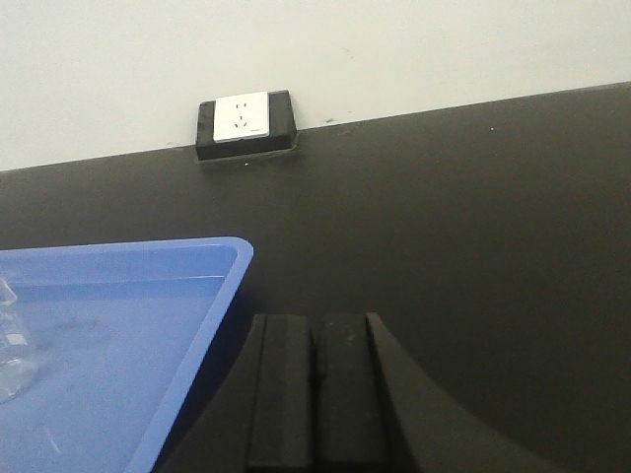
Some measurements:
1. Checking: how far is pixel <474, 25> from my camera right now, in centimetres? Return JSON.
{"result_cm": 73.4}
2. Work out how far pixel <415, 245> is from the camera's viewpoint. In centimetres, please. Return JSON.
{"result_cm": 43.3}
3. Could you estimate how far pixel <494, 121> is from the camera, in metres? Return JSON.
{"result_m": 0.670}
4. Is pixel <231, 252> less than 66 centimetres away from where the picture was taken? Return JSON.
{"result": true}
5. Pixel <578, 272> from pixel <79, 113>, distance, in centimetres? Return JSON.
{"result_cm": 77.4}
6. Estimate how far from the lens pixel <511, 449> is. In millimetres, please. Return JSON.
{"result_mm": 67}
